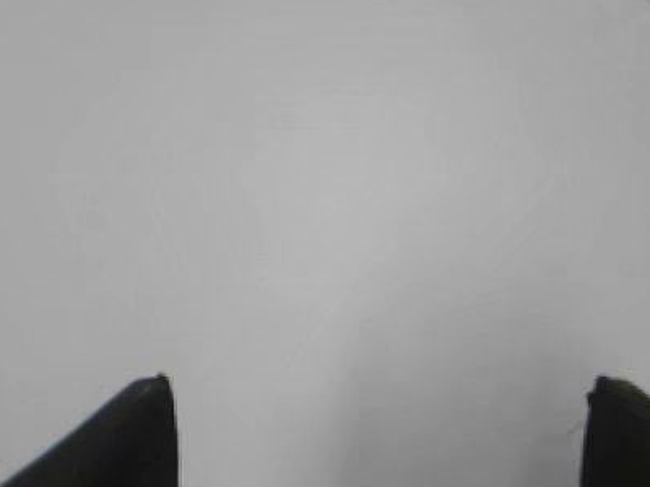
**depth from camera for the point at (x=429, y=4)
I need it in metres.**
0.343 m

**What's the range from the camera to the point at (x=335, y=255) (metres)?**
0.334 m

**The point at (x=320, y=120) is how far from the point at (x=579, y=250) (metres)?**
0.121 m

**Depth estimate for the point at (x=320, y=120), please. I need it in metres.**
0.342 m

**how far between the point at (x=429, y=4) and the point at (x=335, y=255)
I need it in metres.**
0.117 m

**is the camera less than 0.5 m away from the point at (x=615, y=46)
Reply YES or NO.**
YES

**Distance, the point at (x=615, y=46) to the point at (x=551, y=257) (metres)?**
0.094 m

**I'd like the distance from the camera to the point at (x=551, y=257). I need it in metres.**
0.323 m

